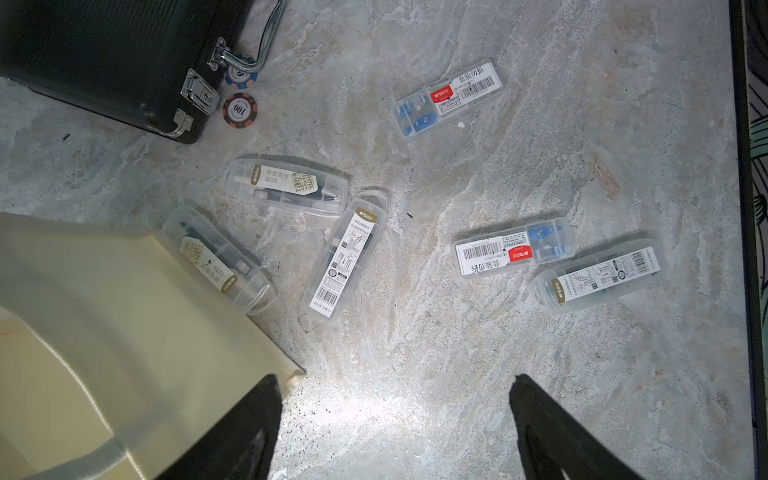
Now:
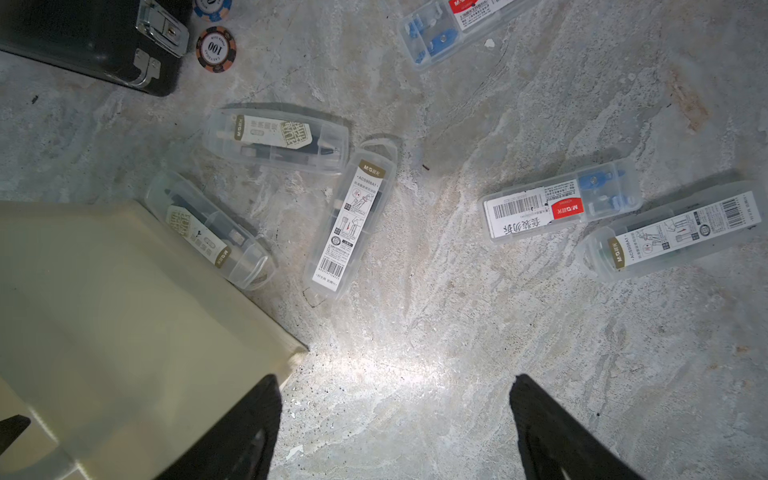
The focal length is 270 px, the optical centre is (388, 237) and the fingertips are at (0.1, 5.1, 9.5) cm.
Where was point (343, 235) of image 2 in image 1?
[339, 269]
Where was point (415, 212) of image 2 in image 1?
[400, 251]
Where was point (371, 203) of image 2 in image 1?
[364, 242]
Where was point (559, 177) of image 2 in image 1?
[514, 229]
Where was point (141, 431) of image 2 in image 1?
[172, 431]
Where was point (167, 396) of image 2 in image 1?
[191, 403]
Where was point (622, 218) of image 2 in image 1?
[562, 263]
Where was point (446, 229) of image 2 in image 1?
[425, 266]
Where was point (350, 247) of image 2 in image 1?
[344, 279]
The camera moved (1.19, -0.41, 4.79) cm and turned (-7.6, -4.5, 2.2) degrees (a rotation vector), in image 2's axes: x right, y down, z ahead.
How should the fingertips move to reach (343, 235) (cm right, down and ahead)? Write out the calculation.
Same point in image 1: (339, 269)
Lens distortion: small
Corrected for the turn = (339, 269) rotated by (7.6, 4.5, -2.2) degrees = (361, 234)
Parallax in x = 361 - 343 = 18 px
Pixels from centre = 361 - 388 = -27 px
Depth = (focal length * move right - pixels from centre * move ahead) / parallax = (270 * 1.19 - (-27) * 4.79) / 18 = (321.3 - (-129.33)) / 18 = 450.63 / 18 = 25.0 cm
Right of the camera = (x - centre x) * depth / focal length = (343 - 388) * 25.0 / 270 = -4.2 cm
Down from the camera = (y - centre y) * depth / focal length = (235 - 237) * 25.0 / 270 = -0.2 cm
Offset = (right, down, depth) - fingertips = (-4.2, -0.2, 25.0) - (0.1, 5.1, 9.5) = (-4.3, -5.3, 15.5) cm
Between the fingers? no
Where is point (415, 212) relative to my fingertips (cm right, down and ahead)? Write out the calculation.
Same point in image 1: (400, 251)
Lens distortion: small
Corrected for the turn = (400, 251) rotated by (7.6, 4.5, -2.2) degrees = (421, 214)
Parallax in x = 421 - 415 = 6 px, too small to triangulate
Depth ~ 25.6 cm
Right of the camera = (x - centre x) * depth / focal length = (415 - 388) * 25.6 / 270 = 2.6 cm
Down from the camera = (y - centre y) * depth / focal length = (212 - 237) * 25.6 / 270 = -2.4 cm
Offset = (right, down, depth) - fingertips = (2.6, -2.4, 25.6) - (0.1, 5.1, 9.5) = (2.5, -7.5, 16.1) cm
Between the fingers? no
